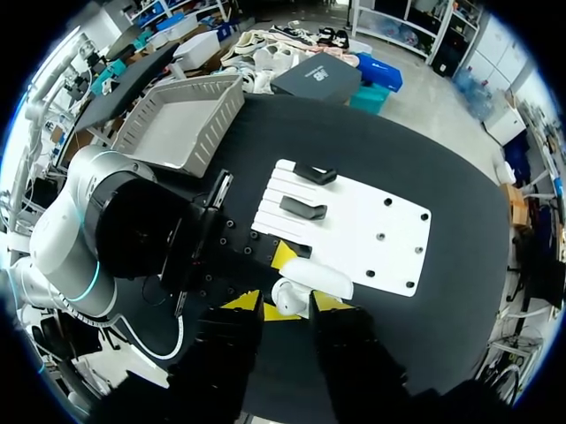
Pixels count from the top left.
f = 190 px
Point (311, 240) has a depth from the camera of 28.2 cm.
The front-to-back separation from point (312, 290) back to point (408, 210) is 16.1 cm.
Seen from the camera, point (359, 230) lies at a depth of 27.8 cm.
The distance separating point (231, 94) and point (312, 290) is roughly 37.5 cm.
